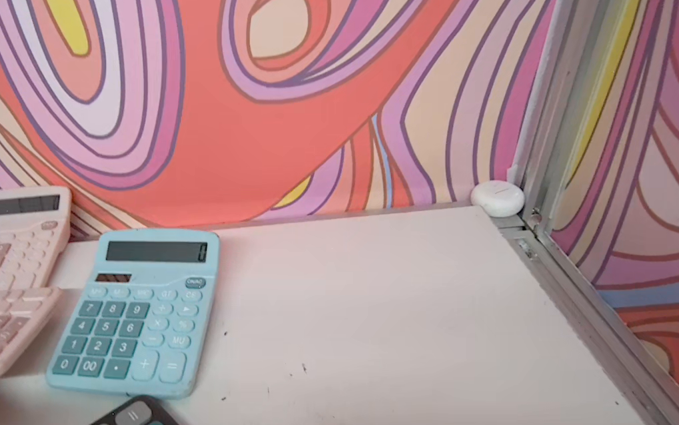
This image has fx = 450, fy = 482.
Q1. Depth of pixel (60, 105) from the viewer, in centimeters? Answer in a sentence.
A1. The scene depth at pixel (60, 105) is 42.1 centimeters.

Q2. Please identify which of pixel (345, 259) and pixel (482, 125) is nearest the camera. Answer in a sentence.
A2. Looking at pixel (345, 259) and pixel (482, 125), what sits nearer the lens is pixel (345, 259).

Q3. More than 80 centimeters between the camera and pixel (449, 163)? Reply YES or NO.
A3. NO.

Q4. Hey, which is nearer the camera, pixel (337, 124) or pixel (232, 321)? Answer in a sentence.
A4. When pixel (337, 124) and pixel (232, 321) are compared by distance to the camera, the closer is pixel (232, 321).

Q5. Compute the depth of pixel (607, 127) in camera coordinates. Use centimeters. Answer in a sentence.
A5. The range from the camera to pixel (607, 127) is 43.1 centimeters.

